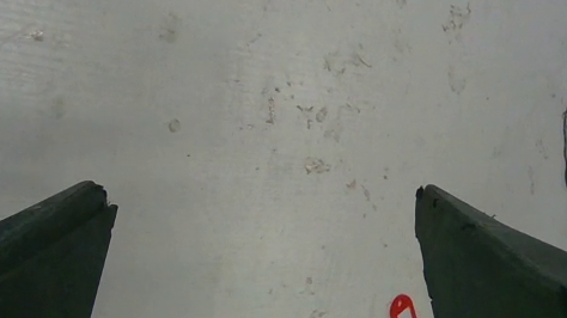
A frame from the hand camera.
From the camera's view, which way, right or left, would the red tag at [401, 310] need to slide to meet the gripper?
Answer:
left
Suppose the image is mirrored so that its left and right trade places. Is the red tag at [401, 310] then on the right or left side?
Answer:
left
